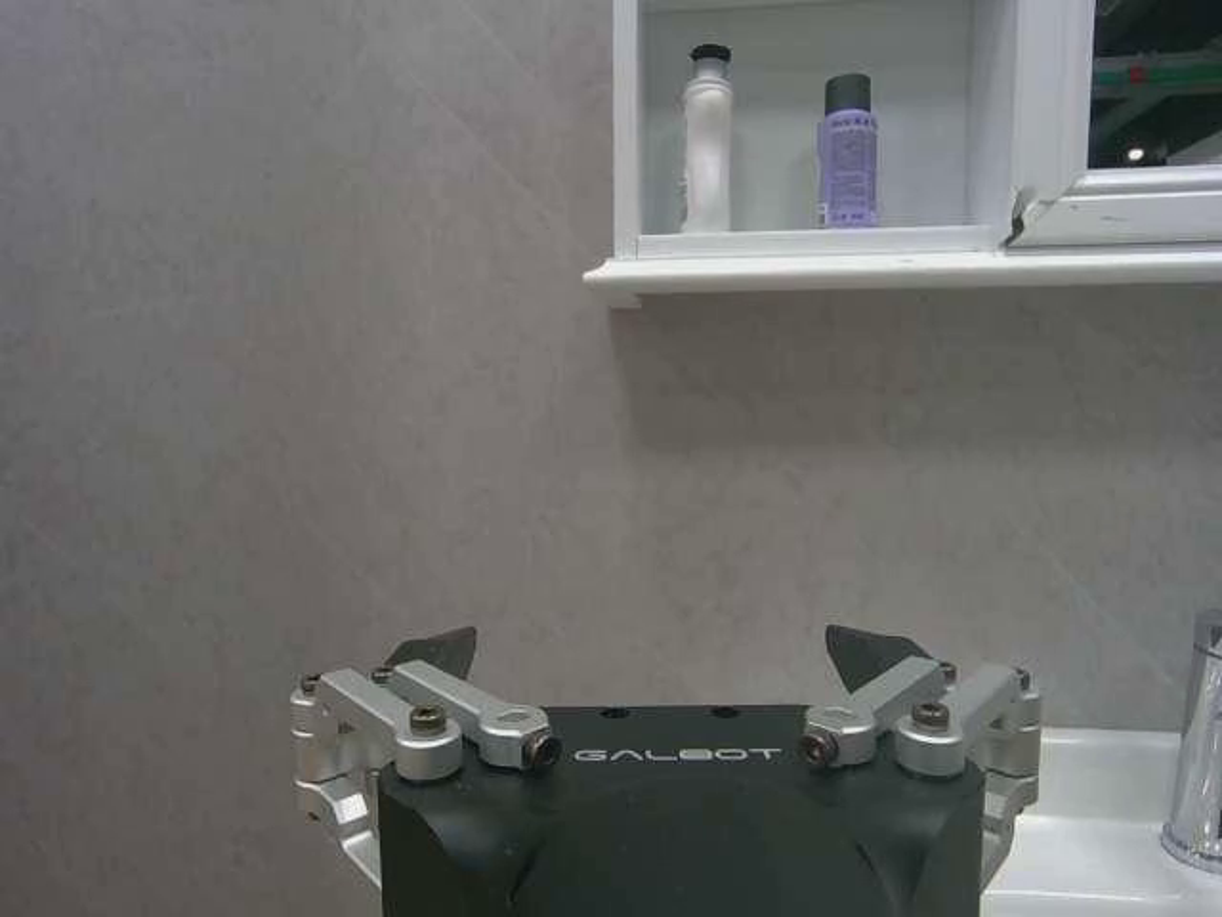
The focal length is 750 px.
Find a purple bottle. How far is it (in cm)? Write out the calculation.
Position in the image: (850, 125)
Opposite edges: (818, 149), (875, 149)
Span in the image = 875 - 818 = 57 px
Physical span ≈ 4.2 cm
Distance = focal length * physical span / span in the image = 750 * 4.2 / 57 = 55.3 cm
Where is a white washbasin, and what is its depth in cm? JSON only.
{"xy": [1089, 858], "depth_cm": 57.3}
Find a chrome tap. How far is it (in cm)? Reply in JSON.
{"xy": [1194, 830], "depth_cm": 56.7}
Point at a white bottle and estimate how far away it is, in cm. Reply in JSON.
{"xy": [707, 96], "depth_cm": 56.5}
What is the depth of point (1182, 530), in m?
0.616
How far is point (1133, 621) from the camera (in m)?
0.627
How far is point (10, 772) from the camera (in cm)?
77.3
